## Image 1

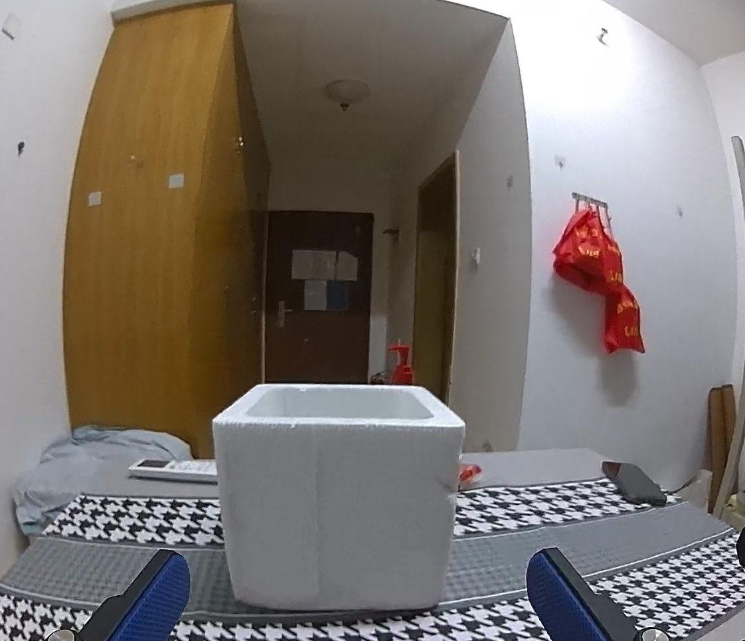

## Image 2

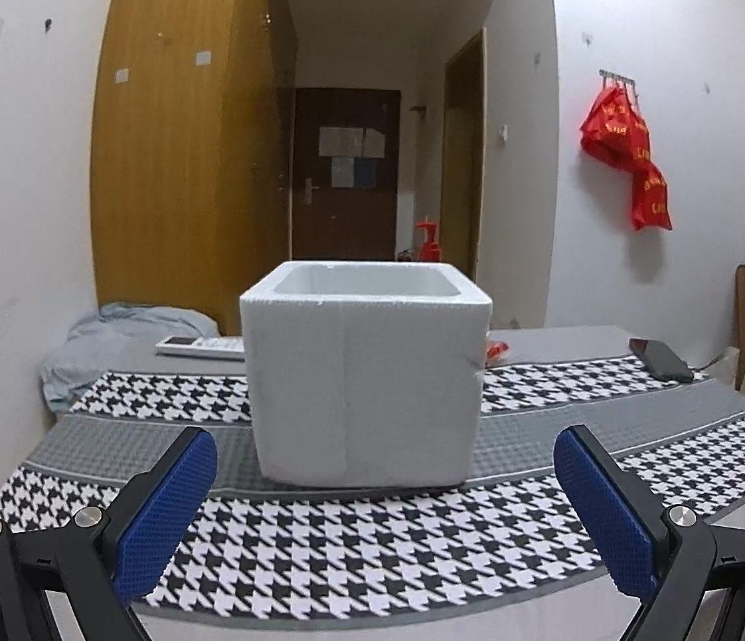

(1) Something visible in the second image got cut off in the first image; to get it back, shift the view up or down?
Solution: down
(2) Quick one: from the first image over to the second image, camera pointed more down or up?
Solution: down
